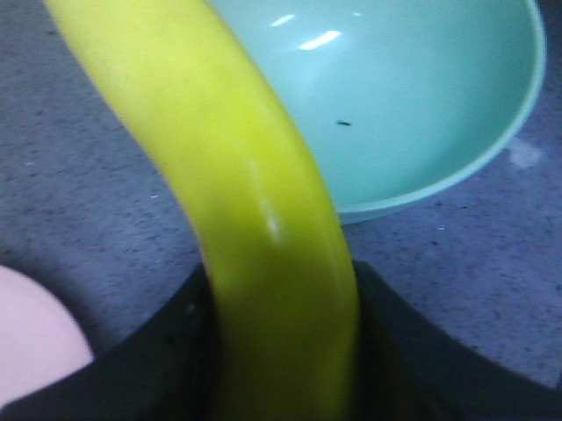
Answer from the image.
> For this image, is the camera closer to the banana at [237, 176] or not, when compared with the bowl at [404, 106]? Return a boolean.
True
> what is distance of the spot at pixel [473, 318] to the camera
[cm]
Maybe 24 centimeters.
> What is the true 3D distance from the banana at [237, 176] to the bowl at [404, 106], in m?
Best guess: 0.21 meters.
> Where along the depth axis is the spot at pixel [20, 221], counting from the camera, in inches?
Roughly 10 inches.
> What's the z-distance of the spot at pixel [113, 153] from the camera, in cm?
Its depth is about 28 centimeters.
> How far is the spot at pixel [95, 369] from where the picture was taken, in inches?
That's 3 inches.
